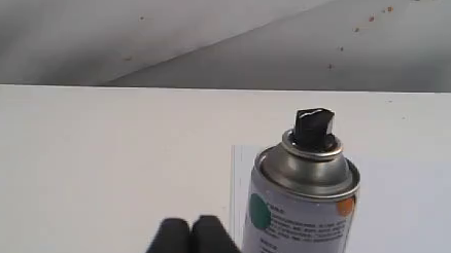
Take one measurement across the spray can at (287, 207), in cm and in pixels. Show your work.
Real span ≈ 5.7 cm
Edge pixels: (248, 198), (351, 223)
Span in pixels = sqrt((351 - 248)^2 + (223 - 198)^2) = 106 px
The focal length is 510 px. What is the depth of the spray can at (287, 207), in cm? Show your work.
Depth = focal length * real span / span in pixels = 510 * 5.7 / 106 = 27.4 cm
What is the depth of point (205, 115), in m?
0.643
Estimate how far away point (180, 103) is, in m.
0.675
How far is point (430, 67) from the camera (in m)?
0.842
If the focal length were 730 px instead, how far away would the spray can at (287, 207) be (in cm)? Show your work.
Depth = focal length * real span / span in pixels = 730 * 5.7 / 106 = 39.3 cm
